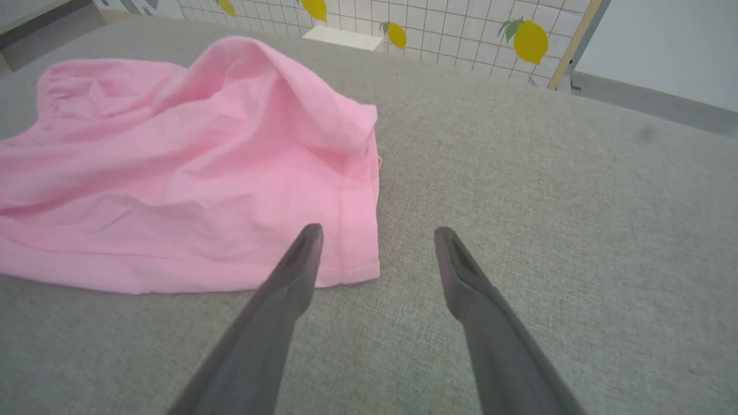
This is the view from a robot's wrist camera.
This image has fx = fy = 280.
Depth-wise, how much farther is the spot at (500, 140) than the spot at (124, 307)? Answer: 70 mm
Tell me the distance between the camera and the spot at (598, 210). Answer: 183 mm
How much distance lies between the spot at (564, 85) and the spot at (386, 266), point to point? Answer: 860 mm
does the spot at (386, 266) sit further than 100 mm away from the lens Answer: yes
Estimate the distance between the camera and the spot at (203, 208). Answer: 153 mm
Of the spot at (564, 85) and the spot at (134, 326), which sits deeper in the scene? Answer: the spot at (564, 85)
